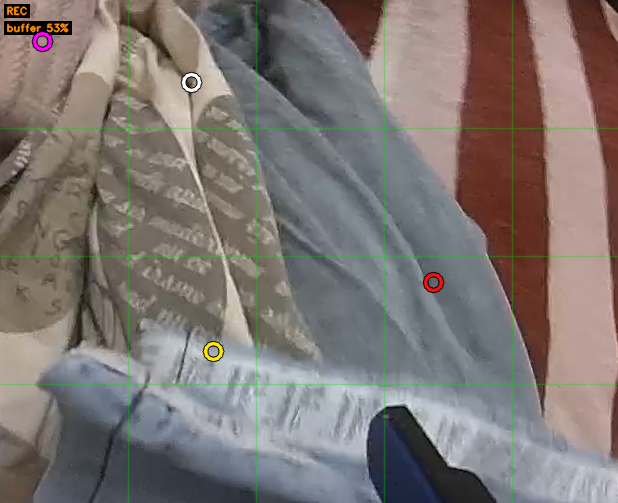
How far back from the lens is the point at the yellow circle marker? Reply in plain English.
About 16.7 cm from the camera.

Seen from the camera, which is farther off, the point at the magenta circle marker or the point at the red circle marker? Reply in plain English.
Probably the point at the red circle marker.

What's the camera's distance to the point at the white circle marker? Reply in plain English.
I'd say 20.6 cm.

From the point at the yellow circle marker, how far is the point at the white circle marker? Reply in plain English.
It's about 10.4 cm.

